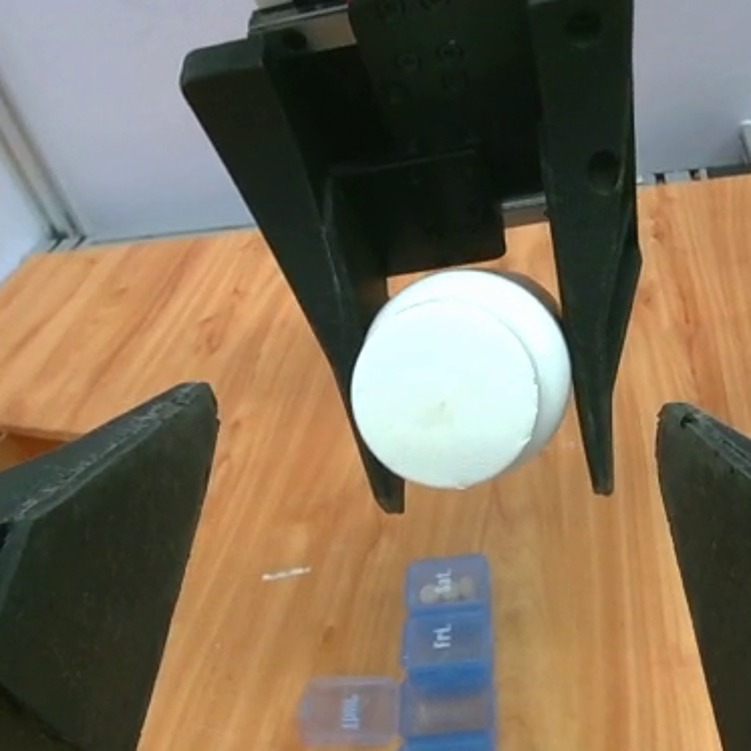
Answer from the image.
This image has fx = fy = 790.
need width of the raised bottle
Somewhere near 4.8 cm.
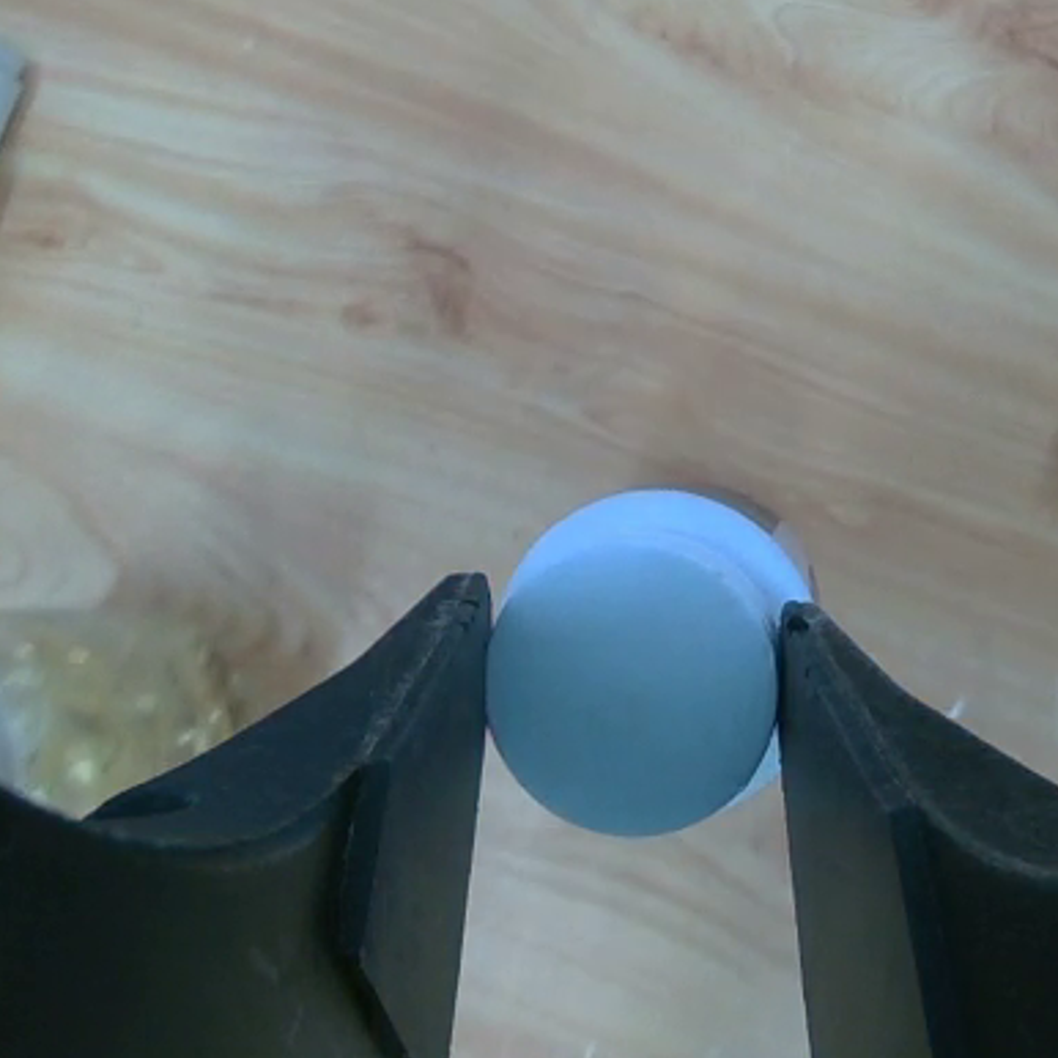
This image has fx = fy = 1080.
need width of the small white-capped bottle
Somewhere near 3.6 cm.
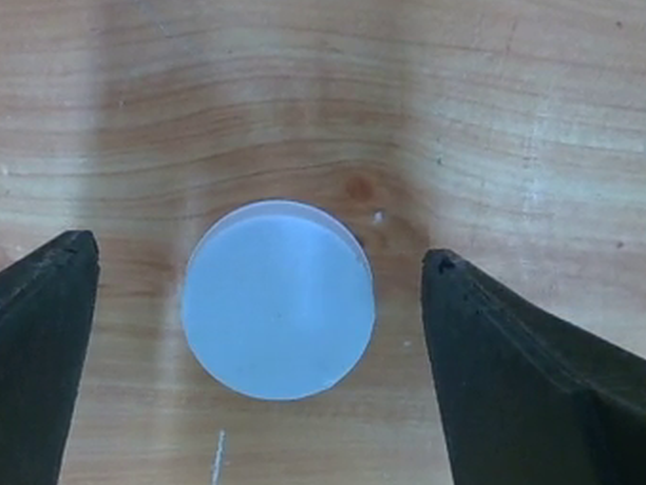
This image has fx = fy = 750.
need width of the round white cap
Somewhere near 3.8 cm.
